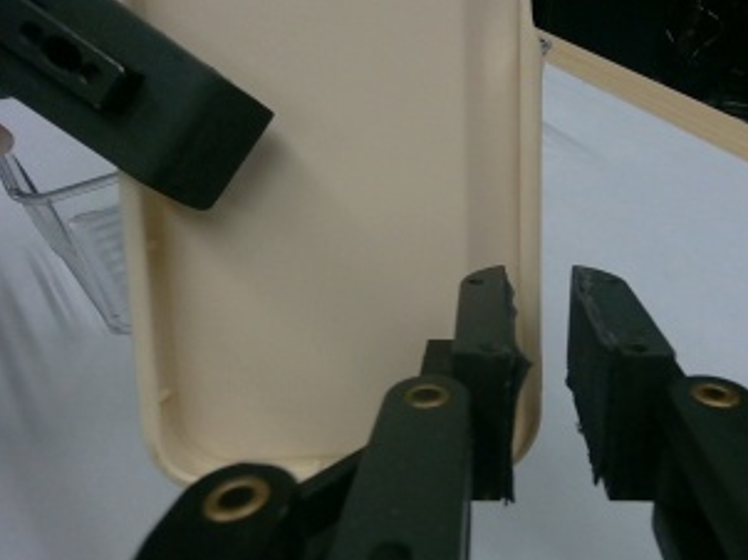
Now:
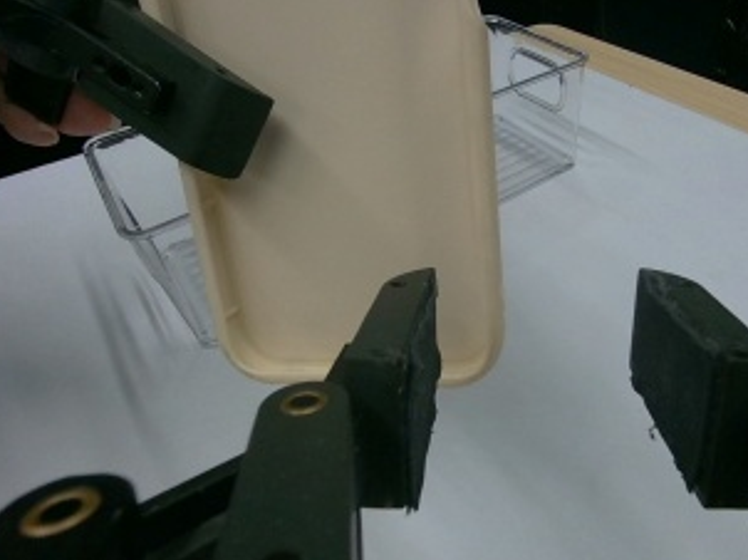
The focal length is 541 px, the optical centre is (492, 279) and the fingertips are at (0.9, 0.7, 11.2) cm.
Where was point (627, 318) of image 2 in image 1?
[564, 315]
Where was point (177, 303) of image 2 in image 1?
[81, 280]
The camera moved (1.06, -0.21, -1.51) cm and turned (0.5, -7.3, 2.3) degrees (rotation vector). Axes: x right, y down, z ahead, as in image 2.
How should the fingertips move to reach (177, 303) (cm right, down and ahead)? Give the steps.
In image 1: (81, 280)
Lens distortion: small
Without the rotation = (81, 280) rotated by (-0.5, 7.3, -2.3) degrees = (181, 298)
Parallax in y = 298 − 303 = -5 px, too small to triangulate
Depth by eye ≈ 24.8 cm
Right of the camera ≈ -14.6 cm
Down from the camera ≈ 1.1 cm
Offset = (right, down, depth) − fingertips = (-14.6, 1.1, 24.8) − (0.9, 0.7, 11.2) = (-15.5, 0.4, 13.6) cm
Would closing now pinch that exact spot? no
